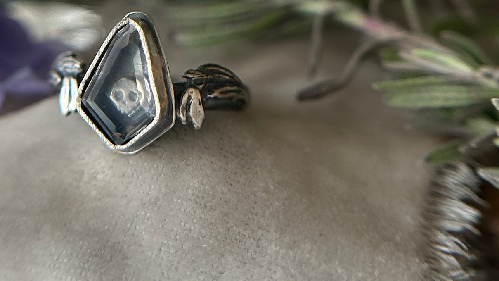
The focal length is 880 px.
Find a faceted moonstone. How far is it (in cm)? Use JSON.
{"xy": [120, 89], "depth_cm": 9.9}
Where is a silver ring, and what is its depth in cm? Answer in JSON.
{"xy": [140, 87], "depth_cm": 9.8}
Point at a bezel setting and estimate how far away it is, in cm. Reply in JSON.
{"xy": [154, 77], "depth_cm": 9.5}
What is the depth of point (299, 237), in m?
0.092
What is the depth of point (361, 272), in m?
0.091
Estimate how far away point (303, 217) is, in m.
0.093
